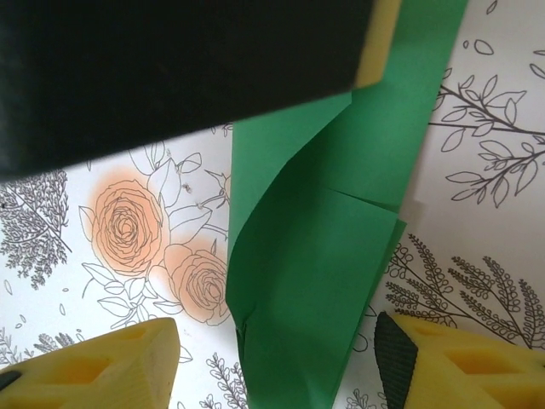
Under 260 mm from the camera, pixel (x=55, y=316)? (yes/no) Yes
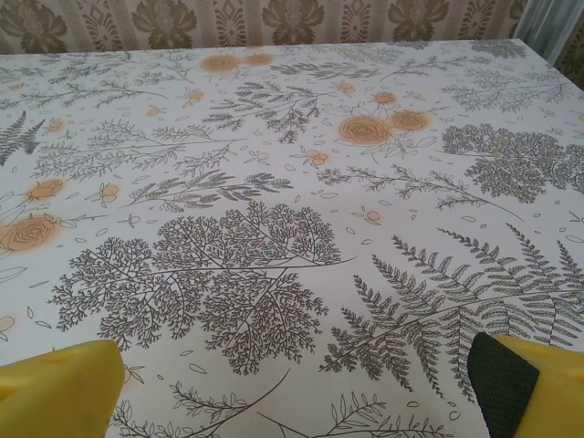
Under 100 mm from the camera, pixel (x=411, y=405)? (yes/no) No
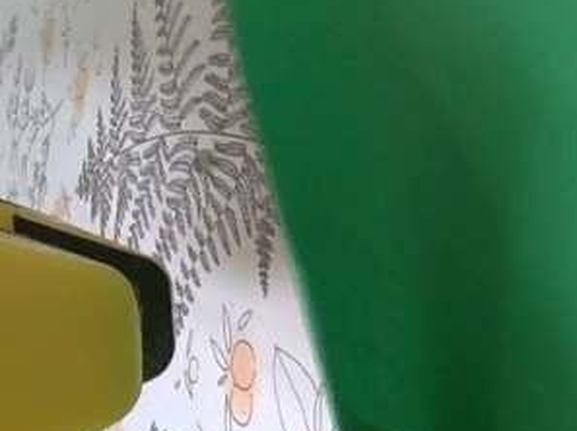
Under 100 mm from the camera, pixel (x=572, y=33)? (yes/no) Yes
